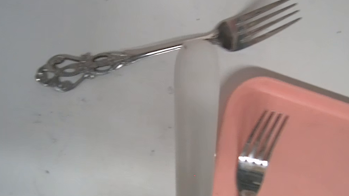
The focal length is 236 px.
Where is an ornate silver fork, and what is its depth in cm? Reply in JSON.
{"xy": [153, 50], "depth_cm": 18.9}
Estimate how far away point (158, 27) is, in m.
0.192
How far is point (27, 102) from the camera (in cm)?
16.7
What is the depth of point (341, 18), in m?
0.232
